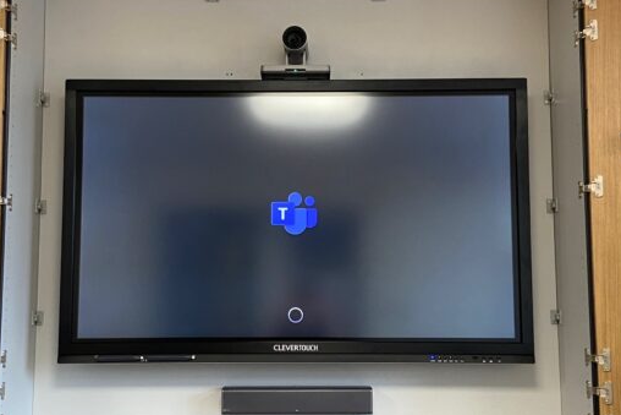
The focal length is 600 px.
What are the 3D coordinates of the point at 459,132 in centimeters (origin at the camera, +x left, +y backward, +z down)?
(-64, -260, -32)

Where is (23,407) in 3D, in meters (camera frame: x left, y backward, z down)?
(1.20, -2.49, 0.84)

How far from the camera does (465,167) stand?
8.49ft

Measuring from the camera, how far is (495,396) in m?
2.61

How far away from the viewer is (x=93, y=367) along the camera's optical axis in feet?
8.56

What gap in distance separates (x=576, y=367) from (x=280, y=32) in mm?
1937

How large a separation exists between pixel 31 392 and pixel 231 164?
131 centimetres

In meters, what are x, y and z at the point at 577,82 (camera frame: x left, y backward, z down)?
(-1.07, -2.44, -0.50)

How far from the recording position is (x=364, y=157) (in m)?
2.59

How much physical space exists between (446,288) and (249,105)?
1.15 meters

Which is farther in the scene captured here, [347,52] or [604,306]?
[347,52]

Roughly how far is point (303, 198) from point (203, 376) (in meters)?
0.89

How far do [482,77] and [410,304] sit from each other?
1.08 meters

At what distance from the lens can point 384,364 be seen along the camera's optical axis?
2.62 m

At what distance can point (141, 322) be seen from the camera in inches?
99.3

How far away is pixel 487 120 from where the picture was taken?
261cm

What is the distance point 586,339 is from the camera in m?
2.32

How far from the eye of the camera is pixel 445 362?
2.50m

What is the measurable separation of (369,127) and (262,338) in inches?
39.8

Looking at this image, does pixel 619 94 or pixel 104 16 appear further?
pixel 104 16
